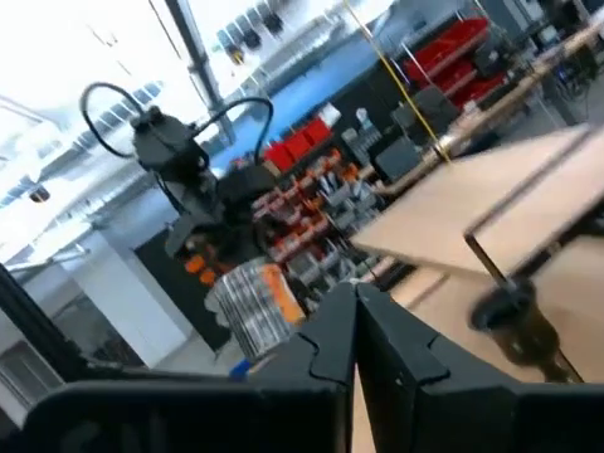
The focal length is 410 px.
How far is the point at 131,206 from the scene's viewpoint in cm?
482.7

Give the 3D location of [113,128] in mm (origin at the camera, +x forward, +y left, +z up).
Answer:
(3795, 1743, 904)

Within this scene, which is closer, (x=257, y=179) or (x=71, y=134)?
(x=257, y=179)

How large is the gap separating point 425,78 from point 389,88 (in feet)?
1.421

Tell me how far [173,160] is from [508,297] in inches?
14.75

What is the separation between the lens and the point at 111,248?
4844mm

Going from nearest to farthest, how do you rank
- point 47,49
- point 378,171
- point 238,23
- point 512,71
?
point 378,171
point 512,71
point 47,49
point 238,23

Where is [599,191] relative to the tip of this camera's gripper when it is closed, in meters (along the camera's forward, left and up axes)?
(0.132, -0.168, 0.040)

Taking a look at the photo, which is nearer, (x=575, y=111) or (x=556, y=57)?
(x=556, y=57)

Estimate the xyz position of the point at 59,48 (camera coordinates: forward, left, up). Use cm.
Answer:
(299.1, 176.9, 130.1)

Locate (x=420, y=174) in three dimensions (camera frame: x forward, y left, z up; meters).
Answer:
(2.324, -0.685, 0.300)

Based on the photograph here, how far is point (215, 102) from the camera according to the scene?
408.9 centimetres

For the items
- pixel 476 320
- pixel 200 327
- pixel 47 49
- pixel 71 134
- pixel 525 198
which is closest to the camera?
pixel 476 320

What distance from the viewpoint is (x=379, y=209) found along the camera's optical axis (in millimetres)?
2452

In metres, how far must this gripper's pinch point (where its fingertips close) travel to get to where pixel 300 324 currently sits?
0.315

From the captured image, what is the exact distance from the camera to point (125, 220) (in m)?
4.833

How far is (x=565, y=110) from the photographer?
2715mm

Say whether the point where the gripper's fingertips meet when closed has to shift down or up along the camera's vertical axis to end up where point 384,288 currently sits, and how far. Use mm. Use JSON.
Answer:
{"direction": "down", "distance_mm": 98}

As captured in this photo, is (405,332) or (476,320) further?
(476,320)

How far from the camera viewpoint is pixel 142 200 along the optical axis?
190.09 inches

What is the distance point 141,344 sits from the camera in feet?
15.960

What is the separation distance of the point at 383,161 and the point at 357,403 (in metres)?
1.990

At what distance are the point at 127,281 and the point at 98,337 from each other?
0.753m

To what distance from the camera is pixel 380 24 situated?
184.22 inches

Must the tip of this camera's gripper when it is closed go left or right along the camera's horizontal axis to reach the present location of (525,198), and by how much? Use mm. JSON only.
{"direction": "right", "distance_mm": 159}

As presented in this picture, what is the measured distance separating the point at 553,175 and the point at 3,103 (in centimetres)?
390.4

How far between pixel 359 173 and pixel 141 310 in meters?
3.532
